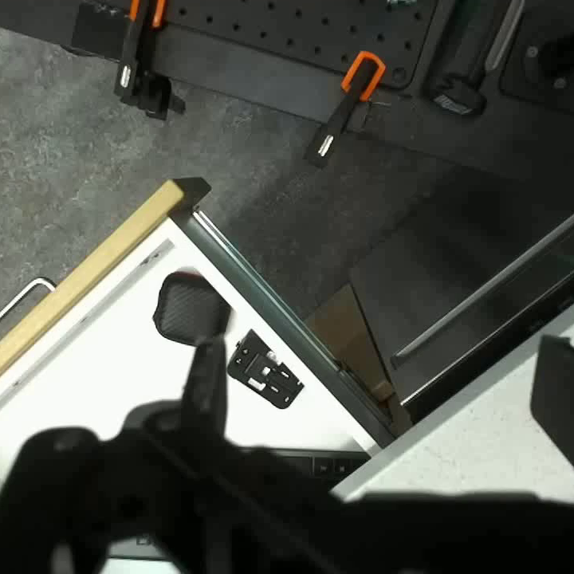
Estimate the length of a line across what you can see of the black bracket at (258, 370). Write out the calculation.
Actual size ≈ 7.8 cm
Endpoints: (236, 348), (290, 403)
Apparent size = √((290 − 236)² + (403 − 348)²) = 77 px
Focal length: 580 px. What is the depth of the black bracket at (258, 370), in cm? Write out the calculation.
Depth = focal length × actual size / apparent size = 580 × 7.8 / 77 = 58.8 cm
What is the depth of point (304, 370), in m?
0.517
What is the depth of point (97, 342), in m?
0.625
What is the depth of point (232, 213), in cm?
131.5
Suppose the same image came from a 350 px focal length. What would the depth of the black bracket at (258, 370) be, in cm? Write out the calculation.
Depth = focal length × actual size / apparent size = 350 × 7.8 / 77 = 35.5 cm
